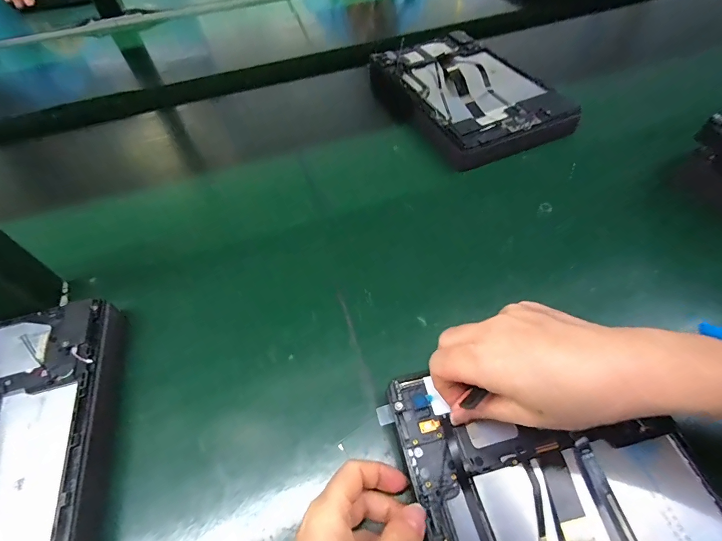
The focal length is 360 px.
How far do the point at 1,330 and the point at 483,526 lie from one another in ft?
1.136

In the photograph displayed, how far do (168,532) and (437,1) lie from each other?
1.479m

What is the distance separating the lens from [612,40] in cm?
72.3

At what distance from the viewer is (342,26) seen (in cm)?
125.3

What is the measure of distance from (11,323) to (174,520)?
19.0 centimetres

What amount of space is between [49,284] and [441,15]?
1376mm

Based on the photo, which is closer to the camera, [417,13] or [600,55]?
[600,55]

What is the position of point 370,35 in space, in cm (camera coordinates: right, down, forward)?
(3.0, -72.5, 110.4)

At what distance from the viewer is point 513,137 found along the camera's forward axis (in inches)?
14.68

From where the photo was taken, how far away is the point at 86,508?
0.669 ft

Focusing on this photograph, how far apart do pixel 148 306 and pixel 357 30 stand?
109.2 centimetres

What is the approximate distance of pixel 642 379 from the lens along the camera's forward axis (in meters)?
0.152

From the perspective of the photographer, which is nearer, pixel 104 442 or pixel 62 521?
pixel 62 521

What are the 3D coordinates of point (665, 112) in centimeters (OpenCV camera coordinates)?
(62.4, -32.3, 73.2)

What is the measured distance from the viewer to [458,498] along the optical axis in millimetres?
190

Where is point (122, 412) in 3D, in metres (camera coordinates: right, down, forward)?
(-0.164, 0.098, 0.245)

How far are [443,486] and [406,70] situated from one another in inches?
18.40

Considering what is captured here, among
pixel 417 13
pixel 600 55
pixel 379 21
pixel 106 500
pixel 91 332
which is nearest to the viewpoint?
pixel 106 500

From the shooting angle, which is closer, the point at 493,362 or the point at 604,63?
the point at 493,362

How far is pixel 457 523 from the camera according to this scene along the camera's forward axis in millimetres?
184

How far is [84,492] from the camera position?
0.207 m

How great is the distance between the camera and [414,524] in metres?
0.178

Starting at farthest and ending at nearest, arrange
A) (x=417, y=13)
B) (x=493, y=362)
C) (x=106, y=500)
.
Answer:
(x=417, y=13)
(x=106, y=500)
(x=493, y=362)
